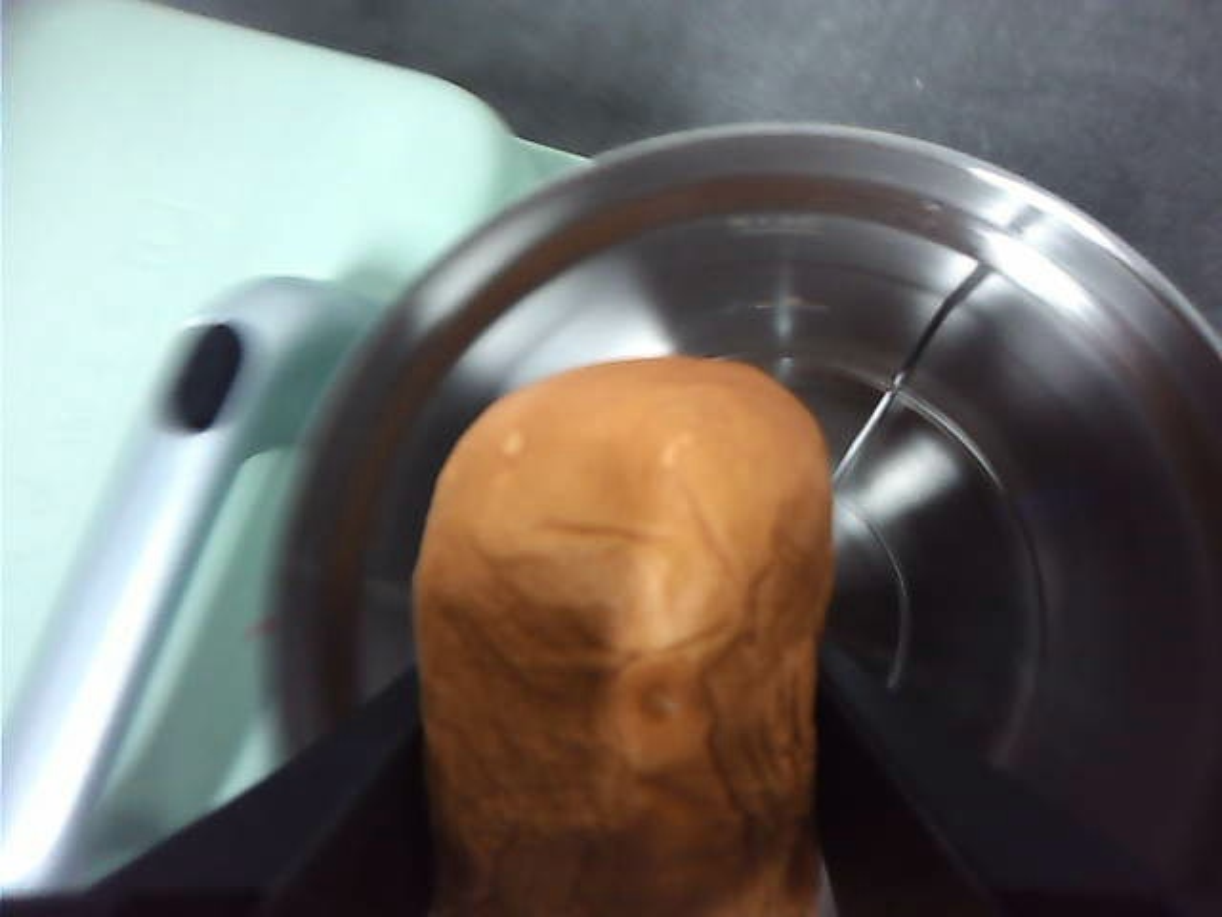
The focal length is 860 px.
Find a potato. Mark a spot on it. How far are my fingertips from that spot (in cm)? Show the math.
Where the fingertips would meet: at (633, 662), depth ≈ 12.3 cm
Potato: at (629, 650), depth ≈ 8.0 cm
Ahead = object depth − fingertip depth = 8.0 − 12.3 = -4.3 cm
Right of the fingertips ≈ -0.1 cm
Down from the fingertips ≈ -1.2 cm
Total distance = √(ahead² + right² + down²) = √((-4.3)² + (-0.1)² + (-1.2)²) = 4.5 cm
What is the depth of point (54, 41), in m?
0.234
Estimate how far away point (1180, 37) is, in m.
0.260
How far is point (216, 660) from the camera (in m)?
0.187
